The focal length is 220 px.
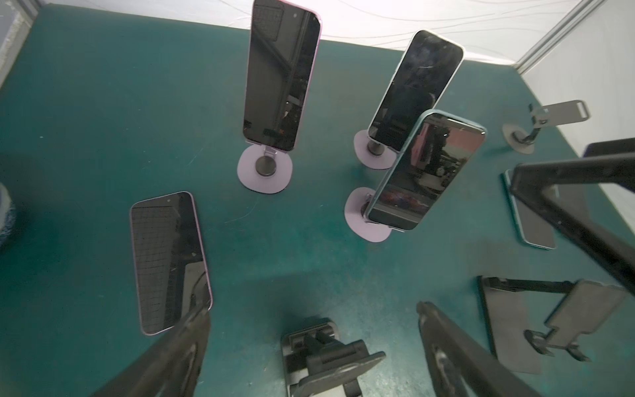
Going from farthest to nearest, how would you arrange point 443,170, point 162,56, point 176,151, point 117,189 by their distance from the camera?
point 162,56, point 176,151, point 117,189, point 443,170

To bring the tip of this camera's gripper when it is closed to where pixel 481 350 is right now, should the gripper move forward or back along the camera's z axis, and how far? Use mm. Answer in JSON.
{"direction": "back", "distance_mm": 27}

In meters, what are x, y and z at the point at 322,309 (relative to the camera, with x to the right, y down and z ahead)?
(0.011, 0.141, 0.283)

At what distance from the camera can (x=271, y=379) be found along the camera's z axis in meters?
0.24

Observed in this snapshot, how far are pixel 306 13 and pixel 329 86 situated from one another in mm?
246

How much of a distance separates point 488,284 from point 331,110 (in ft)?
1.23

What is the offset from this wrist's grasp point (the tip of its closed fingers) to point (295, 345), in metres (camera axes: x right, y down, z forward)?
(-0.020, 0.109, 0.151)

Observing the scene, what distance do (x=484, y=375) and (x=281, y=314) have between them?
0.800ft

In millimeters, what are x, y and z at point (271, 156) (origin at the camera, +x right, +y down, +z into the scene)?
(-67, -51, 350)

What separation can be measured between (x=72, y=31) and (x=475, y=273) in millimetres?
759

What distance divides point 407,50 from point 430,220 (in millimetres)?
245

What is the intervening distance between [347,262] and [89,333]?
292 mm

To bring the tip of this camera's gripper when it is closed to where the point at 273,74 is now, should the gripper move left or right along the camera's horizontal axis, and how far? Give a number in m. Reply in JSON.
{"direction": "left", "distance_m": 0.041}

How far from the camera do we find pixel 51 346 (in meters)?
0.22

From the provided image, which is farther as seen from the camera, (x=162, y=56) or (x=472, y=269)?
(x=162, y=56)

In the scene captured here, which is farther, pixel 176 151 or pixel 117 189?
pixel 176 151

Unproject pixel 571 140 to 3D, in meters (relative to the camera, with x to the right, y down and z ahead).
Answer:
(0.694, -0.127, 0.596)

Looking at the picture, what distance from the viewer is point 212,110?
368mm

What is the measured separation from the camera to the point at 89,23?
15.18 inches

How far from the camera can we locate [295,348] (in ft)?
0.81

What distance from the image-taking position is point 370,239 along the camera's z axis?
0.34m

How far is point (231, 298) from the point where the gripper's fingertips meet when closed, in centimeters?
20.9

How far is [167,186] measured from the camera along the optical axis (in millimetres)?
303

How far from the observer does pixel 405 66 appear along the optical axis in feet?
0.99

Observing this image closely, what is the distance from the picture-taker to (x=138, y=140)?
12.59 inches

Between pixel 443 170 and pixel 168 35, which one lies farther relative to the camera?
pixel 168 35

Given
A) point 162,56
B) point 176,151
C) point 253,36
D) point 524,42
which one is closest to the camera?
point 253,36
